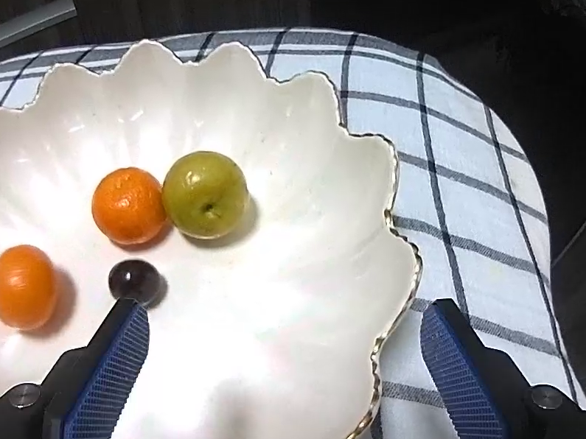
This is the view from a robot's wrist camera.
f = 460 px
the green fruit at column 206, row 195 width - 5cm.
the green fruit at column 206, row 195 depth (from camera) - 23cm.
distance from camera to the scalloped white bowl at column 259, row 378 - 20cm.
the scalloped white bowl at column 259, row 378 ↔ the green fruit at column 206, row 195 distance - 10cm.
